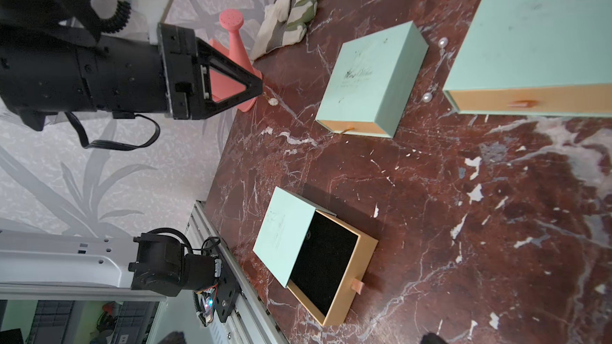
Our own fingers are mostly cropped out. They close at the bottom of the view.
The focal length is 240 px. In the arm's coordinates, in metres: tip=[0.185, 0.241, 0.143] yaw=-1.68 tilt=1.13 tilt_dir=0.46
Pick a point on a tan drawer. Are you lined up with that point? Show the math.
Tan drawer: at (565, 98)
Going straight down, the gripper lands at: (438, 331)
Gap right in the picture ≈ 0.103 m
Gap up in the picture ≈ 0.117 m
Picture right, in the arm's axes = (cos(yaw), sin(yaw)) = (cos(-1.68), sin(-1.68)) = (-0.109, -0.994)
Picture up, in the arm's axes = (-sin(yaw), cos(yaw)) = (0.994, -0.109)
Move = gap right * picture right + gap up * picture up = 0.103 * (-0.109, -0.994) + 0.117 * (0.994, -0.109) = (0.105, -0.115) m
Target = tip + move = (0.185, 0.241) + (0.105, -0.115) = (0.290, 0.126) m
Length of the move = sqrt(0.105^2 + (-0.115)^2) = 0.156 m
Lined up (within 0.02 m)? 0.156 >= 0.02, so no
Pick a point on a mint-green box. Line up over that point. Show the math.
Mint-green box: at (378, 62)
Going straight down, the gripper lands at: (438, 331)
Gap right in the picture ≈ 0.008 m, ignoring height (the point only appears left of the landing spot because of the viewpoint)
Gap up in the picture ≈ 0.224 m
Picture right, in the arm's axes = (cos(yaw), sin(yaw)) = (cos(-1.68), sin(-1.68)) = (-0.109, -0.994)
Picture up, in the arm's axes = (-sin(yaw), cos(yaw)) = (0.994, -0.109)
Move = gap right * picture right + gap up * picture up = 0.008 * (-0.109, -0.994) + 0.224 * (0.994, -0.109) = (0.222, -0.032) m
Target = tip + move = (0.185, 0.241) + (0.222, -0.032) = (0.407, 0.209) m
Length of the move = sqrt(0.222^2 + (-0.032)^2) = 0.224 m
Already lined up (within 0.02 m)? 0.224 >= 0.02, so no
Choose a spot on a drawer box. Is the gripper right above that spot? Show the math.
Drawer box: at (315, 253)
Going straight down, the gripper lands at: (438, 331)
Gap right in the picture ≈ -0.106 m
Gap up in the picture ≈ 0.069 m
Picture right, in the arm's axes = (cos(yaw), sin(yaw)) = (cos(-1.68), sin(-1.68)) = (-0.109, -0.994)
Picture up, in the arm's axes = (-sin(yaw), cos(yaw)) = (0.994, -0.109)
Move = gap right * picture right + gap up * picture up = -0.106 * (-0.109, -0.994) + 0.069 * (0.994, -0.109) = (0.080, 0.098) m
Target = tip + move = (0.185, 0.241) + (0.080, 0.098) = (0.265, 0.339) m
Length of the move = sqrt(0.080^2 + 0.098^2) = 0.127 m
Lined up (within 0.02 m)? 0.127 >= 0.02, so no
